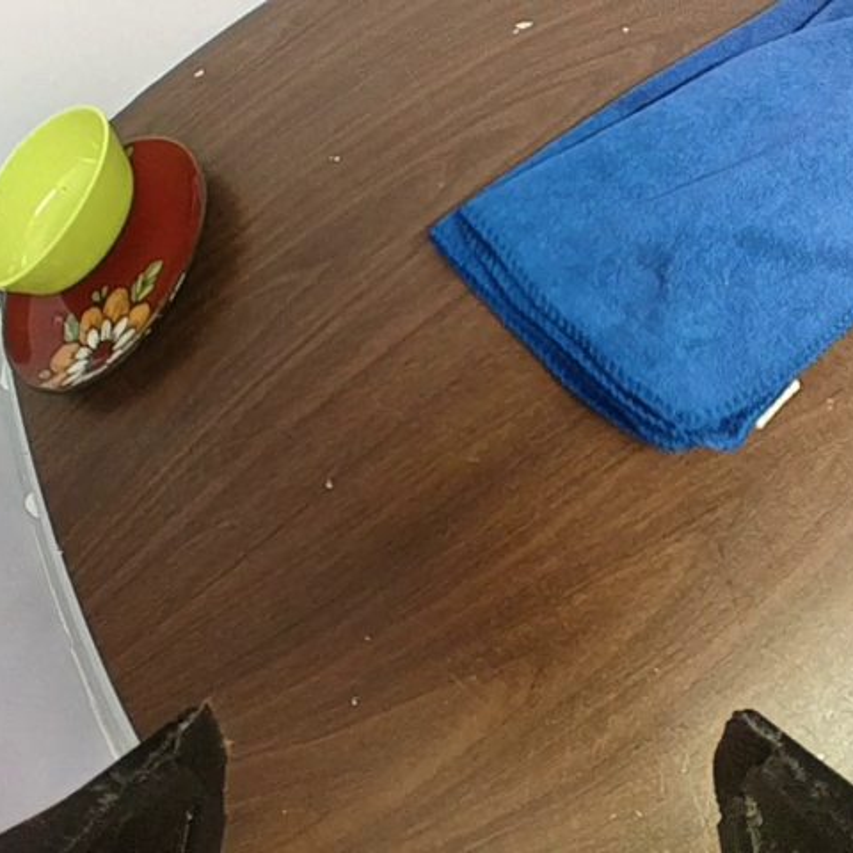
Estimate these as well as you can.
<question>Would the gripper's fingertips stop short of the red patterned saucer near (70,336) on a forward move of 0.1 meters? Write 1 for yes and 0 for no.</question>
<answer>1</answer>
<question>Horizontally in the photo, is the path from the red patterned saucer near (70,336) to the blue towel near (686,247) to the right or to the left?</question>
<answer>right</answer>
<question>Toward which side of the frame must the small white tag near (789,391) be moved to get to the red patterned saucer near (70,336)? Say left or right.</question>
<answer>left</answer>
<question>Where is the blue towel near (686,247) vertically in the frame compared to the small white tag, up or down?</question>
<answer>up</answer>
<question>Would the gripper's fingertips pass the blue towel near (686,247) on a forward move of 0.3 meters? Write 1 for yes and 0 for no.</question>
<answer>1</answer>
